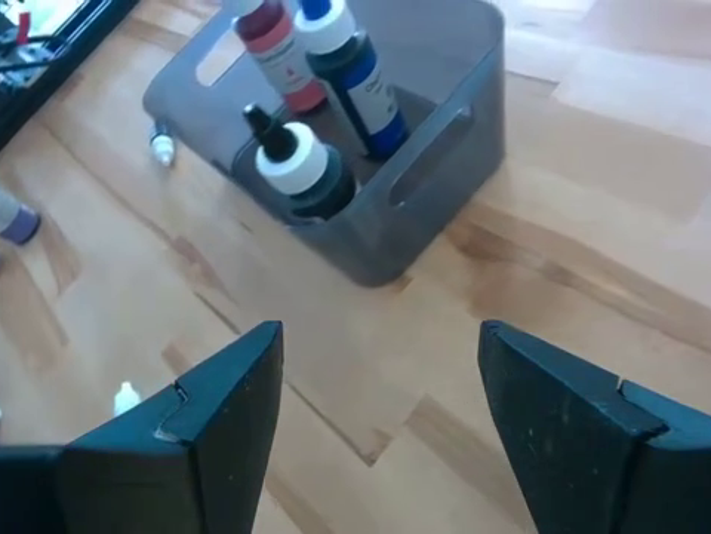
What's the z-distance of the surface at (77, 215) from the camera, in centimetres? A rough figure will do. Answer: 42
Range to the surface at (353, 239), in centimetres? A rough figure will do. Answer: 22
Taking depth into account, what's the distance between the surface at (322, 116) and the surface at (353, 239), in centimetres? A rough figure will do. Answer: 16
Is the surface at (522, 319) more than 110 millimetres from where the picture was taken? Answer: Yes
